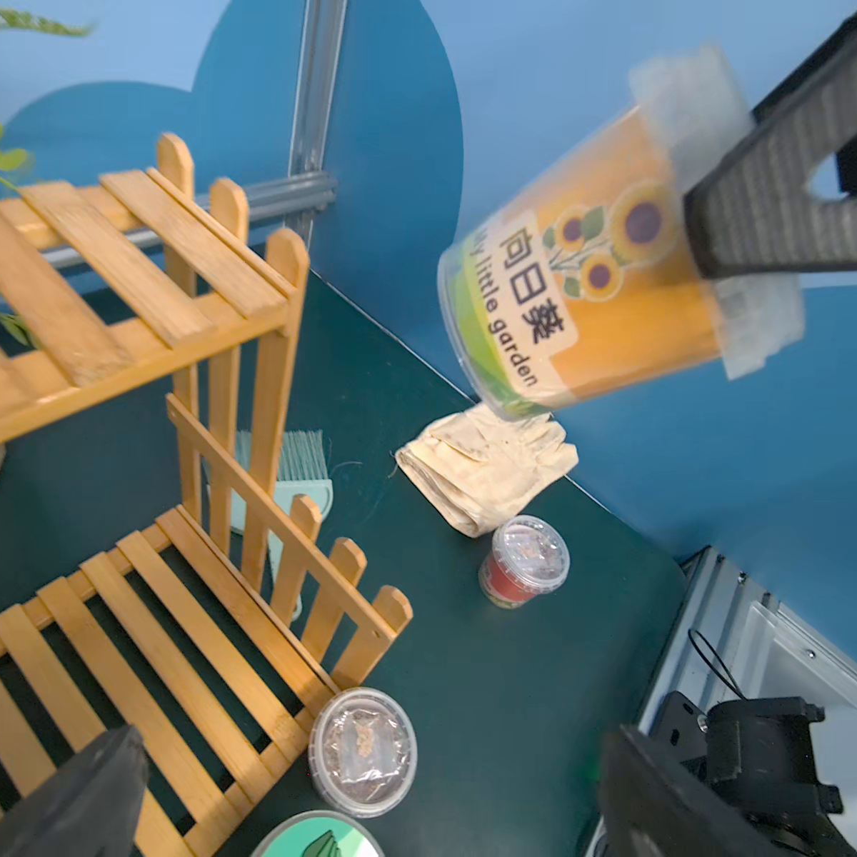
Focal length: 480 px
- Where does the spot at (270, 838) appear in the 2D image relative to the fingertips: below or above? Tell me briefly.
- The spot at (270, 838) appears below the fingertips in the 2D image.
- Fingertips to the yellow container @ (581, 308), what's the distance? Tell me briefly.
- Estimated at 3.9 inches.
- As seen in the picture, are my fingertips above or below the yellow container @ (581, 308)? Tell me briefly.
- The fingertips appear below the yellow container @ (581, 308) in the picture.
